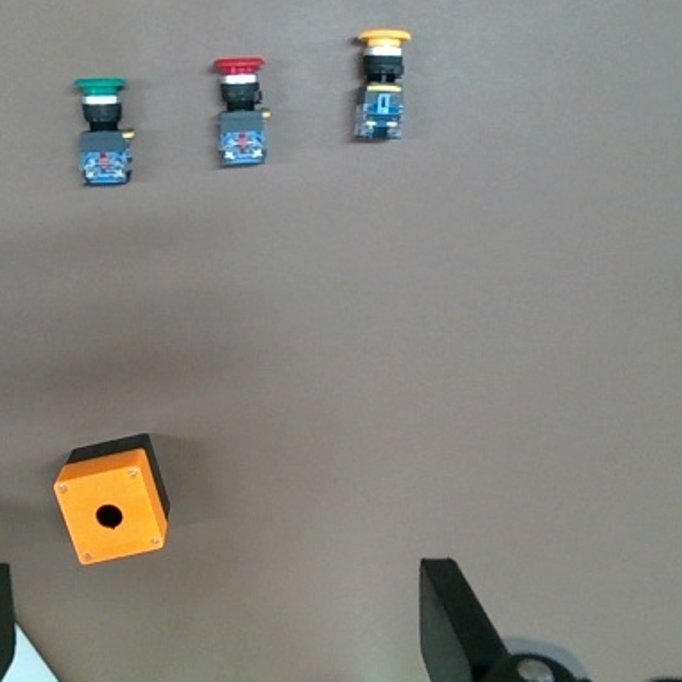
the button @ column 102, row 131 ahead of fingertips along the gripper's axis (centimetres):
37
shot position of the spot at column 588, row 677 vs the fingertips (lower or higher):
lower
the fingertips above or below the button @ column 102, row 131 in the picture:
below
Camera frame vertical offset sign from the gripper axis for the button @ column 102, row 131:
up
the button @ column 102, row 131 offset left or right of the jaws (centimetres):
10 to the left
